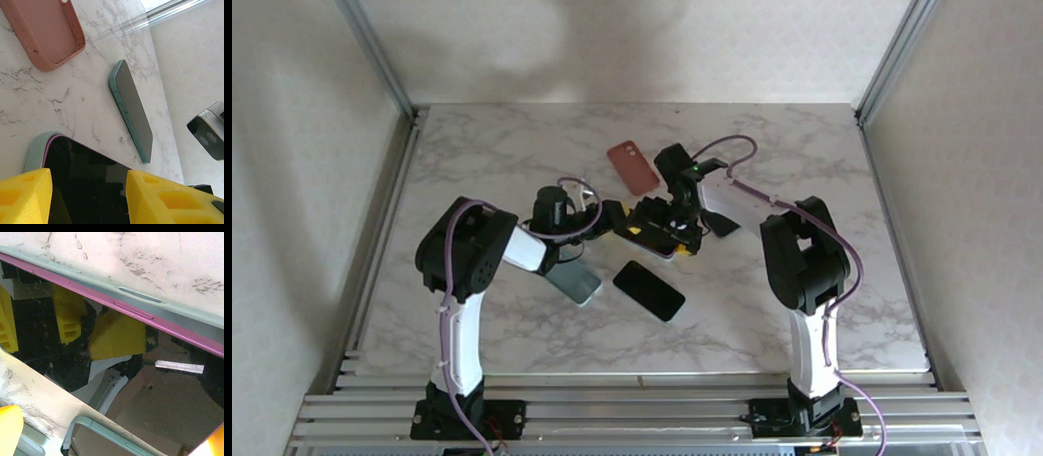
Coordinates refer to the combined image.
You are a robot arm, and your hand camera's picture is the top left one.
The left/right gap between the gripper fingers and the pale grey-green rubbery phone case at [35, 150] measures 3 cm to the left.
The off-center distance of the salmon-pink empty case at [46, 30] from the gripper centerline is 3 cm to the left.
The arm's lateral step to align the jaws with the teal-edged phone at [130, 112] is 5 cm to the right.
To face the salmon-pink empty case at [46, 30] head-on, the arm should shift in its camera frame up.
